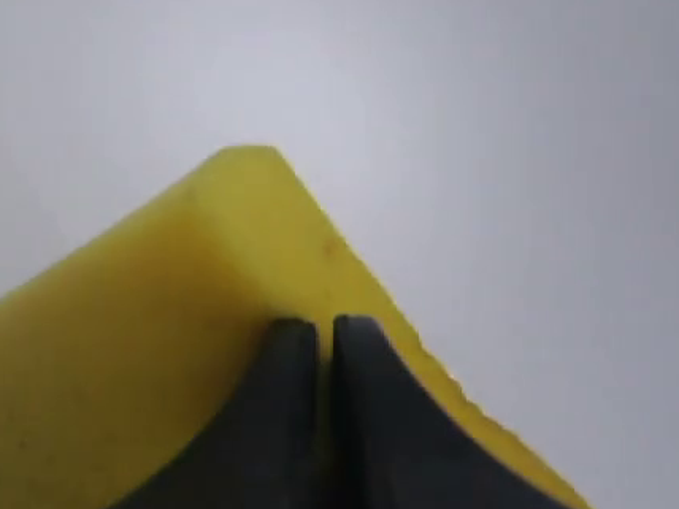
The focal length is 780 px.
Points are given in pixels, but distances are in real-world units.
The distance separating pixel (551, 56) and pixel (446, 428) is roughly 25.8cm.
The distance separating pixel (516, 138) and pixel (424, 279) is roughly 7.1cm.
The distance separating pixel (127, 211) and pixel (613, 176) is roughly 17.7cm.
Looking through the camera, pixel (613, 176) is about 29.4cm away.
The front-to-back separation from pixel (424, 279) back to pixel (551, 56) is 4.8cm.
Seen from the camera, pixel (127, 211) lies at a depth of 25.4cm.
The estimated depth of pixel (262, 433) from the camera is 8.2cm.
